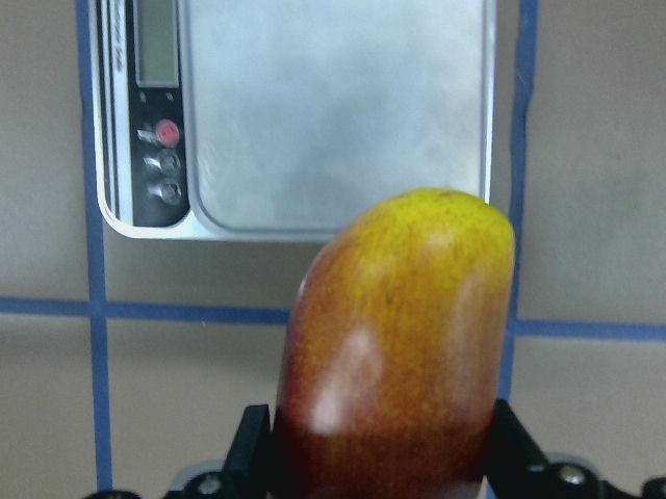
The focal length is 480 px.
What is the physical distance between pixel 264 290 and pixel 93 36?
161mm

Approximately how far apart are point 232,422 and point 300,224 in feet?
0.441

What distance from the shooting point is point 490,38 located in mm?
225

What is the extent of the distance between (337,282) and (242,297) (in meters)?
0.147

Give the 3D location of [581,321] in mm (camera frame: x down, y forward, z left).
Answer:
(40, 274, -139)

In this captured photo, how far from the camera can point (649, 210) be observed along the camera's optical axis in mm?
265

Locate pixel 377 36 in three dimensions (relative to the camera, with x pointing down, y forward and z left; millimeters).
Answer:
(-100, 225, -19)

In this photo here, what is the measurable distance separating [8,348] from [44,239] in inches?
2.81

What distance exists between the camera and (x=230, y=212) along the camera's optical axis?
24.0 cm

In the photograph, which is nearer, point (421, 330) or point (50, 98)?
point (421, 330)

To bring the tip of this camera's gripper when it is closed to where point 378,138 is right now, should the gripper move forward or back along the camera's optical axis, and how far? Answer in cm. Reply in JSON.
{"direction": "forward", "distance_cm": 7.0}

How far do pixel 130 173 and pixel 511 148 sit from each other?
0.668 ft

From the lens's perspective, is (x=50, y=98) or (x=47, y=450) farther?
(x=47, y=450)

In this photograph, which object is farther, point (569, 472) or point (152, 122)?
point (152, 122)

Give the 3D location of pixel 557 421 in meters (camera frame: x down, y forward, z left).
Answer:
(0.099, 0.281, -0.129)

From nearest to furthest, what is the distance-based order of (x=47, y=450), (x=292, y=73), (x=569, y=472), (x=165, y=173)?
(x=569, y=472) → (x=292, y=73) → (x=165, y=173) → (x=47, y=450)

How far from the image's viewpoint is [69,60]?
0.877 ft

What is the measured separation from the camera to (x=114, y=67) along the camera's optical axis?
24.5 cm

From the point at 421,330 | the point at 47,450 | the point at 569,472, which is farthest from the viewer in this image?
the point at 47,450

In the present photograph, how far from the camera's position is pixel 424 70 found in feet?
0.741

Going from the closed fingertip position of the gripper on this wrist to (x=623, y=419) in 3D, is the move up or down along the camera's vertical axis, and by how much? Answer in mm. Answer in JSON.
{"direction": "down", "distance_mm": 40}

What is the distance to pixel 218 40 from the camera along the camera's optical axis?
9.01 inches

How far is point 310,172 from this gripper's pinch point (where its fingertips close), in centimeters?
12.3

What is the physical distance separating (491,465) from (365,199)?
0.131m

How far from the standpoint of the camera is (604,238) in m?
0.268

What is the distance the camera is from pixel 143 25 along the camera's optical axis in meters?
0.241

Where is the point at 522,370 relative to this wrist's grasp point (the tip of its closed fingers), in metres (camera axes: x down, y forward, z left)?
(0.011, 0.118, -0.095)
